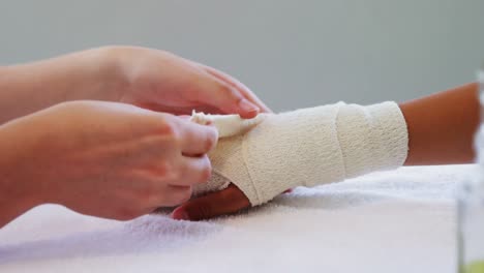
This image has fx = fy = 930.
Input: Tell me the distance from the viewpoint to the elastic bandage wrap at column 306, row 149.
[A] 89 cm
[B] 50 cm
[C] 28 cm
[D] 16 cm
Output: A
Input: Let me know the depth of the spot at pixel column 285, row 154.
[A] 89 cm
[B] 188 cm
Output: A
Input: Estimate how far from the lens the spot at pixel column 59, row 82 is.
[A] 51 cm
[B] 26 cm
[C] 100 cm
Output: C
Input: What distance is the spot at pixel column 266, row 152 from the camera at?
[A] 89 cm
[B] 138 cm
[C] 216 cm
[D] 57 cm
Output: A
Input: What's the distance between the spot at pixel column 285, row 154 and the elastic bandage wrap at column 306, row 149?
Output: 2 cm
Input: The spot at pixel column 59, row 82 to the spot at pixel column 99, row 80, how far?
[A] 4 cm
[B] 1 cm
[C] 2 cm
Output: A
Input: Camera distance of the spot at pixel column 99, row 80?
[A] 100 cm
[B] 174 cm
Output: A
